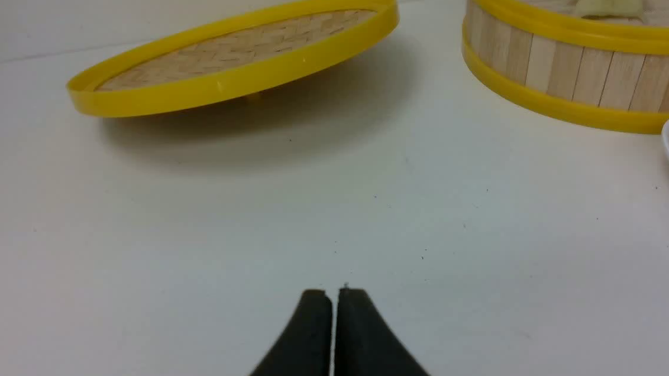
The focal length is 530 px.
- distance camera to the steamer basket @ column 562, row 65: 364 millimetres
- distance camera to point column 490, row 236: 305 millimetres
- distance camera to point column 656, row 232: 298 millimetres
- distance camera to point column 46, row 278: 308 millimetres
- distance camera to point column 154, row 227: 334 millimetres
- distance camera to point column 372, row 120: 405 millimetres
